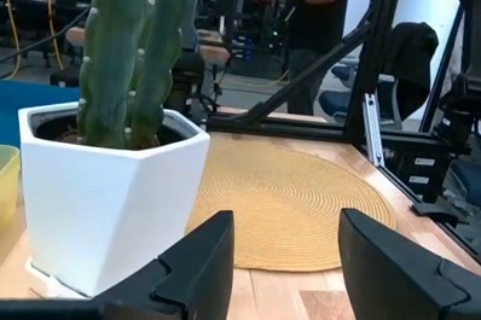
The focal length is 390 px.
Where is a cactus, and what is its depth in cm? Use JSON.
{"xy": [139, 7], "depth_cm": 25.1}
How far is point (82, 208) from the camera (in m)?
0.276
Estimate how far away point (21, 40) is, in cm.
366.4
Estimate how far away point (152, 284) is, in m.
0.065
